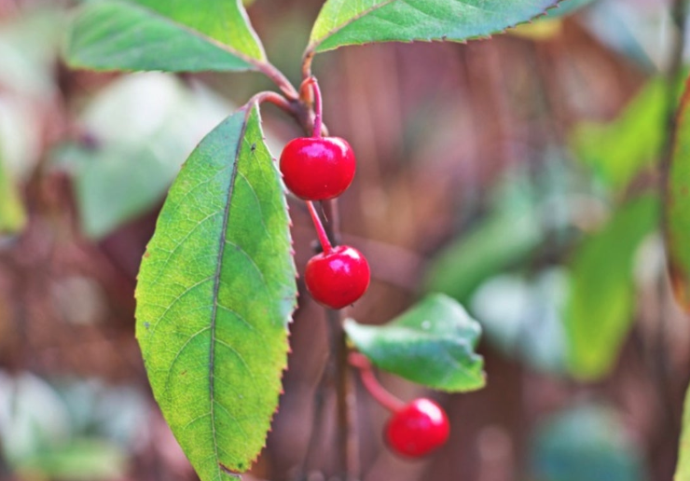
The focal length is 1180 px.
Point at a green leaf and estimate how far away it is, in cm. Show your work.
Pixel: (220, 297)
Opposite edges: (209, 479), (231, 116)
Size in pixels = √((231 - 209)² + (479 - 116)²) = 364 px
True size ≈ 3.3 cm
Distance = focal length · true size / size in pixels = 1180 · 3.3 / 364 = 10.7 cm
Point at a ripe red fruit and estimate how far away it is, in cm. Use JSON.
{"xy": [317, 167], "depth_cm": 10.7}
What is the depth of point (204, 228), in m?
0.108
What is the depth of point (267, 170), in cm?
10.8
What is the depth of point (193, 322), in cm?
10.7
